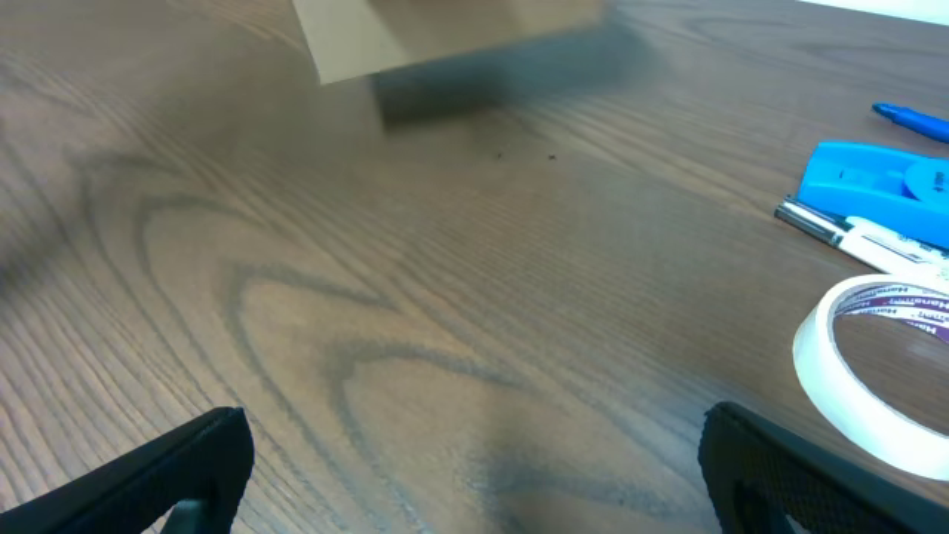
Before approaching the blue pen at (911,119), the arm must first move 0.312 m right and 0.024 m up.
Relative to my fingers, the tape roll at (887,295) is on my right.
